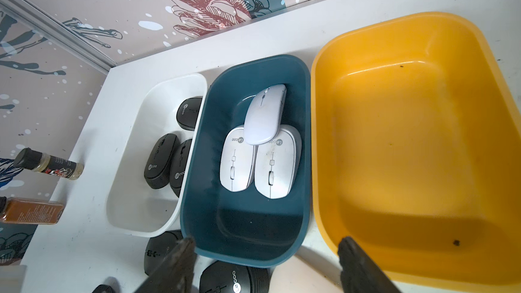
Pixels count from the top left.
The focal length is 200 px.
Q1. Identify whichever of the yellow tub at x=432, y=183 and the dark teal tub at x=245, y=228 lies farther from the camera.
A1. the dark teal tub

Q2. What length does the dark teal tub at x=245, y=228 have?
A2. 24.8cm

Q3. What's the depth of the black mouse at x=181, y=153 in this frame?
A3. 35.0cm

